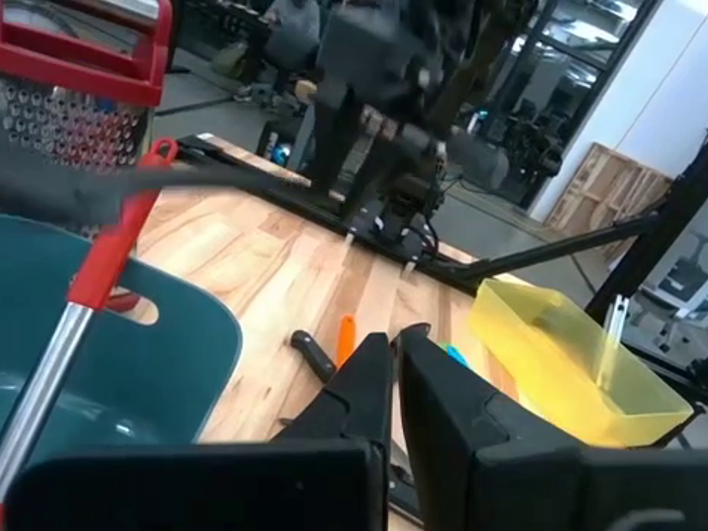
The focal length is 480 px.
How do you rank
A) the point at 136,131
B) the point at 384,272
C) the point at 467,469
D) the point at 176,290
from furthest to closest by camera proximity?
the point at 384,272
the point at 136,131
the point at 176,290
the point at 467,469

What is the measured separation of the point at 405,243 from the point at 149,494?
2.527 feet

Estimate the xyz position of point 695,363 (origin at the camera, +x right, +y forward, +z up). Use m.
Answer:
(0.596, 0.828, -0.171)

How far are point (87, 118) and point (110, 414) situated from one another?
0.21m

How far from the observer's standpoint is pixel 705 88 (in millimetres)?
4073

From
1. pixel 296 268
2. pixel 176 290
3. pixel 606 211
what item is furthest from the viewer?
pixel 606 211

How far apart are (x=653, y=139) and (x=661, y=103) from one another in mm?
309

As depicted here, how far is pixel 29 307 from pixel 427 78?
0.29 m

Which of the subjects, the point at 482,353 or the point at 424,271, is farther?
the point at 424,271

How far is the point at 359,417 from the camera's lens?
0.07 m

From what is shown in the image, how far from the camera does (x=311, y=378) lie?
464mm

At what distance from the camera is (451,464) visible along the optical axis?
68 millimetres

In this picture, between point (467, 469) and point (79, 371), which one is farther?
point (79, 371)

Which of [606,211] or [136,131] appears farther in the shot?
[606,211]

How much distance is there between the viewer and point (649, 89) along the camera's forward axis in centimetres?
423.9

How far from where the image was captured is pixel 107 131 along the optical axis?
34.6 cm

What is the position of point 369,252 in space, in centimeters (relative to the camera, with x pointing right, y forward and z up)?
(2.5, 77.2, 2.1)

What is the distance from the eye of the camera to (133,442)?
333 mm

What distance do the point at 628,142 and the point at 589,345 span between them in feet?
14.73

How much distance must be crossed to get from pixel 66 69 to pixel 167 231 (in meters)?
0.30

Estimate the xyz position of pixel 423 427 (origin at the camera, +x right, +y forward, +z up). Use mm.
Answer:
(12, 81, -27)

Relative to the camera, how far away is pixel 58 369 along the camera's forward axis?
0.848 feet

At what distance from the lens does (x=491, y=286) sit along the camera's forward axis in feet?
2.28
